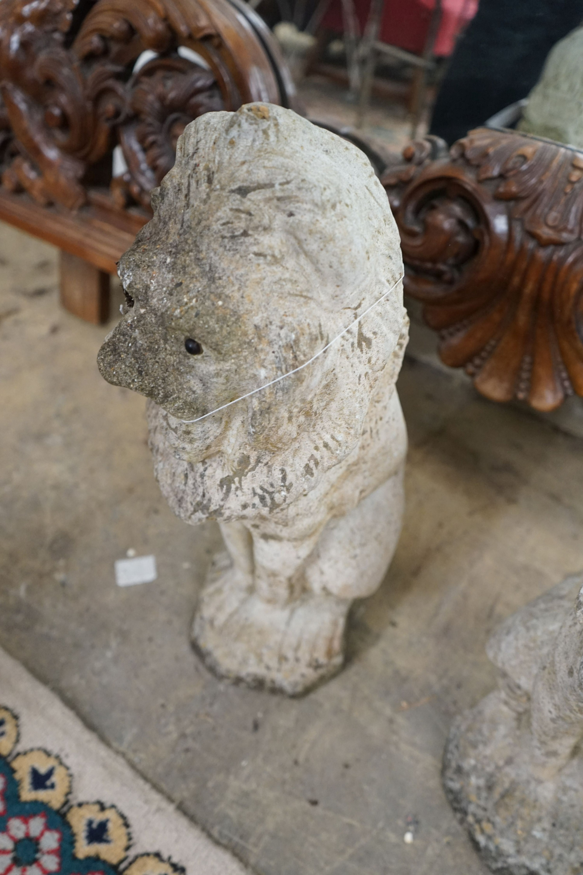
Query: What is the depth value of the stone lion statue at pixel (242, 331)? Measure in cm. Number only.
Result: 85.6
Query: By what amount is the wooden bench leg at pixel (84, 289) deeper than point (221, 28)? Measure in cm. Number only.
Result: 45.7
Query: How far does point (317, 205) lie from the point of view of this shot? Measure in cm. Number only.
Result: 83.8
